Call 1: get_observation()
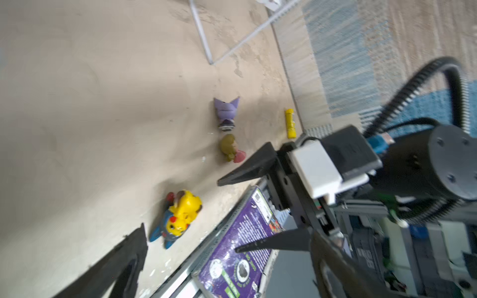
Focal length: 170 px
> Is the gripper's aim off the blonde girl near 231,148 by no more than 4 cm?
Nope.
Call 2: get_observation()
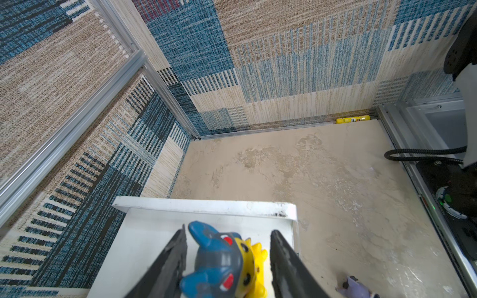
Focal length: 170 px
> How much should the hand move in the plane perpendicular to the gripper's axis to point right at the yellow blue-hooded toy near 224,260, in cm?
left: 0.2 and down: 0.6
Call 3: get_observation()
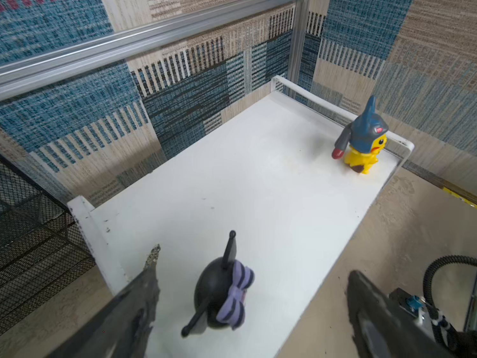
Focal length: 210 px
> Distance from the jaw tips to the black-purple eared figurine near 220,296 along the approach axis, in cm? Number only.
1.3
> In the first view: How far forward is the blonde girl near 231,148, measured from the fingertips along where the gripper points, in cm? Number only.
21.1
